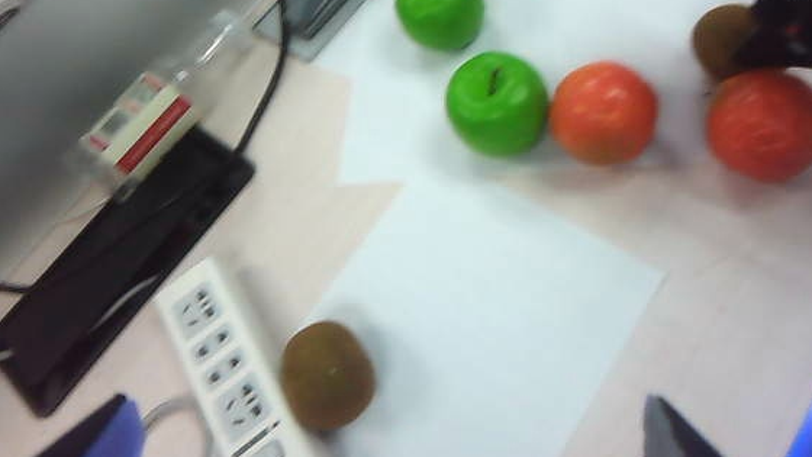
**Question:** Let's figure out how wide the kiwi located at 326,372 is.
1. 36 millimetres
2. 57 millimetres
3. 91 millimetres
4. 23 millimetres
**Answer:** 2

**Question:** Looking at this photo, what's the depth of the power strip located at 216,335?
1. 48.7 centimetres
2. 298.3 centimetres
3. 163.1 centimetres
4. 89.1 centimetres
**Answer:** 1

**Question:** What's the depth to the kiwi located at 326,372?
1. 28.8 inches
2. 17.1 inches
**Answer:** 2

